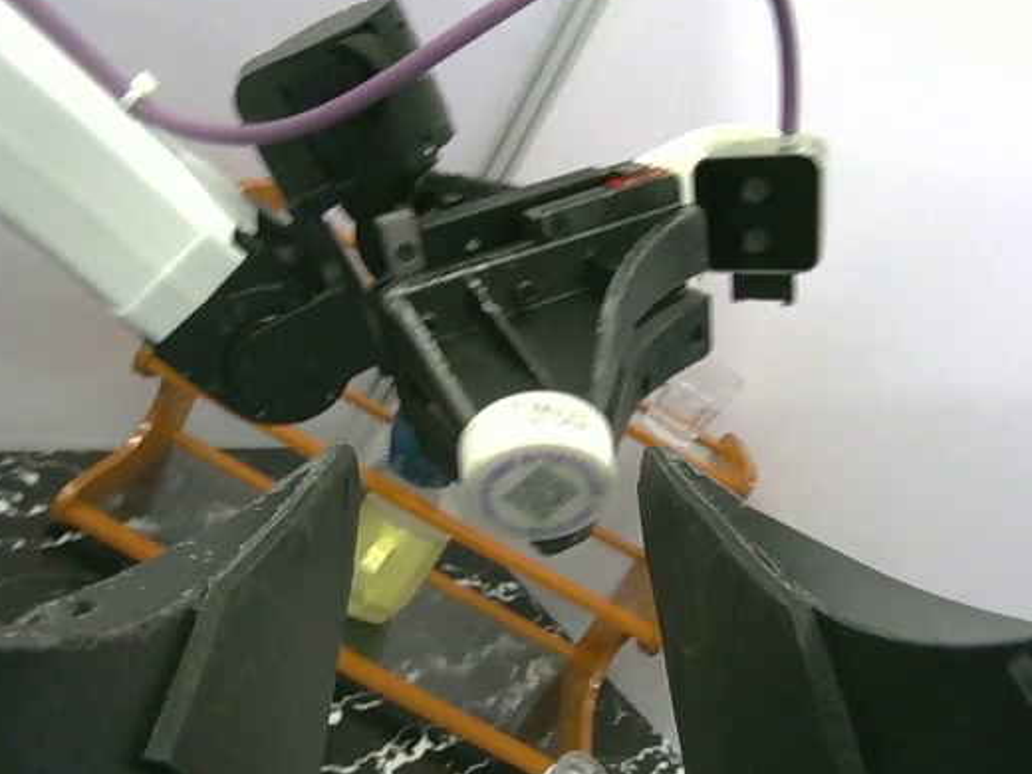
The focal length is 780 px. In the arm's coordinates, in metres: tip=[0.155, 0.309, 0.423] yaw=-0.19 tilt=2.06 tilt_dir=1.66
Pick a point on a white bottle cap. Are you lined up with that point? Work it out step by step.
White bottle cap: pixel (536, 451)
Where the gripper would land if lowered vertically: (492, 460)
Gap right in the image ≈ 0.005 m
Gap up in the image ≈ -0.005 m
Image right, in the arm's axes = (cos(yaw), sin(yaw)) = (cos(-0.19), sin(-0.19)) = (0.982, -0.189)
Image up, in the arm's axes = (-sin(yaw), cos(yaw)) = (0.189, 0.982)
Move = gap right · image right + gap up · image up = 0.005 · (0.982, -0.189) + (-0.005) · (0.189, 0.982) = (0.004, -0.006) m
New position = tip + move = (0.155, 0.309) + (0.004, -0.006) = (0.159, 0.303) m
Distance to move = √(0.004² + (-0.006)²) = 0.007 m
Lined up (within 0.02 m)? 0.007 < 0.02, so yes
